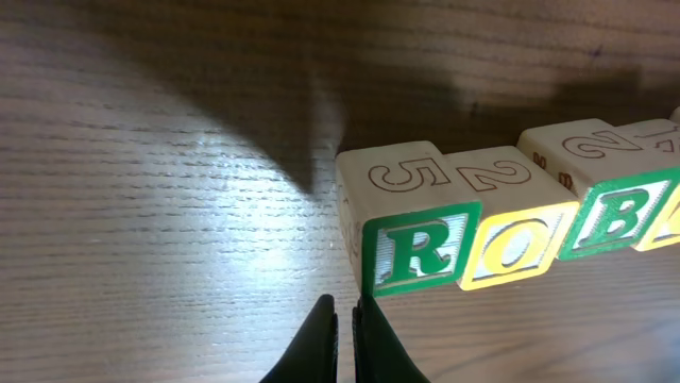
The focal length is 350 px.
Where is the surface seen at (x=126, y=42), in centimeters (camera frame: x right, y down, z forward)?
(-4.5, -3.2, 7.2)

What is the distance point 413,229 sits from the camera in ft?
0.26

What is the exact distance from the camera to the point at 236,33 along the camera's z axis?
76mm

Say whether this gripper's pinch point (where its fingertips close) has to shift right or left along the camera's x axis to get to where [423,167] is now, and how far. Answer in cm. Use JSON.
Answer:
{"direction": "right", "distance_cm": 2.2}

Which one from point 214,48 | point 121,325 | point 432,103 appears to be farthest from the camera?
point 121,325

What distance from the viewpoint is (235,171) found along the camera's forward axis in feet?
0.32

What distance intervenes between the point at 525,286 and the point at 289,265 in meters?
0.12

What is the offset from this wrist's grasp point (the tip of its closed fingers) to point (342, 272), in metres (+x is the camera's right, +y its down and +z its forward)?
(0.001, -0.003, 0.037)

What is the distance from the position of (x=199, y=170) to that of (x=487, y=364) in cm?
21.1

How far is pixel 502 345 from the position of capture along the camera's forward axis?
0.20 m

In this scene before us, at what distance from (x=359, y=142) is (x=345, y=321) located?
89 millimetres

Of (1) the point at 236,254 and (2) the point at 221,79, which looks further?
(1) the point at 236,254

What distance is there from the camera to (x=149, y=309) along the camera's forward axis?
120 mm

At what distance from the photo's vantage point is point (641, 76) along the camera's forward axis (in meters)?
0.11

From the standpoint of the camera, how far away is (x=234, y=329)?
13.8 centimetres

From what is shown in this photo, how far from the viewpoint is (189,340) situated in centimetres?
13.6

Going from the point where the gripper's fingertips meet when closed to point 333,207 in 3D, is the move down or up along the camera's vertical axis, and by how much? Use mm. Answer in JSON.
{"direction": "up", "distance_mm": 29}

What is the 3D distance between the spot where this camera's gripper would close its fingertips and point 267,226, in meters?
0.04

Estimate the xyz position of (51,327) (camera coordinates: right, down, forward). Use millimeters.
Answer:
(-98, 45, 115)

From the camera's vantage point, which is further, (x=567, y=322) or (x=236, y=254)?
(x=567, y=322)

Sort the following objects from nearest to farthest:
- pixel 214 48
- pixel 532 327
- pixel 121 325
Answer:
pixel 214 48, pixel 121 325, pixel 532 327

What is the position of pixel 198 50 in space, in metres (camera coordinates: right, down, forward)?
(-0.032, -0.031, 0.076)

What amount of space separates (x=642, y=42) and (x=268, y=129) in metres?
0.11

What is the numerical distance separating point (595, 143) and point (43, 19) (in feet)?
0.45

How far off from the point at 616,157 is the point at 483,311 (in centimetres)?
10.7

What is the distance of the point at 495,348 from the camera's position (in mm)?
204

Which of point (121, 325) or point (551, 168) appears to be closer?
point (551, 168)
